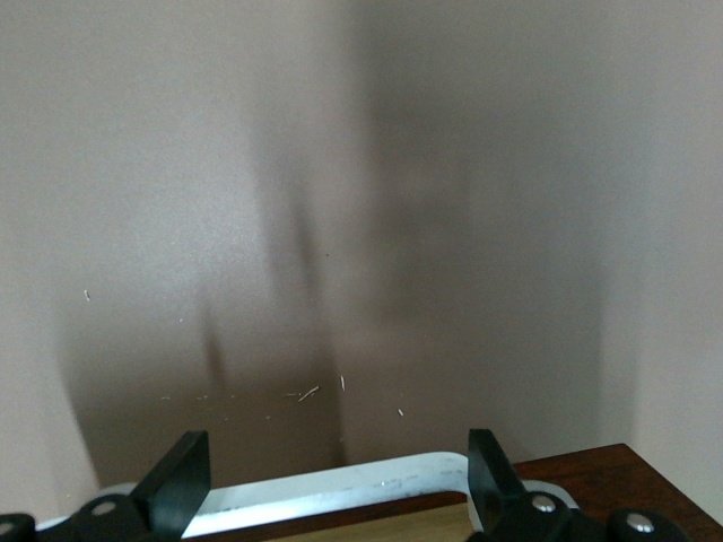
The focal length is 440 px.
Camera distance of point (269, 421)? Report lengths in inches. No need to be exact.
Answer: 12
Quick one: depth of the white handle at (282, 497)? Report lengths in inches. No need to be exact.
Answer: 6
what's the real distance the white handle at (282, 497) to point (558, 474)
Report lengths in inches. No need to be exact.
Answer: 5
Estimate, in the real 3D scene, the distance from point (312, 408) to point (89, 147). Report lengths in inches. No need to be exact.
Answer: 8
Do you think point (339, 242) or point (558, 474) is closer to the camera?
Answer: point (558, 474)
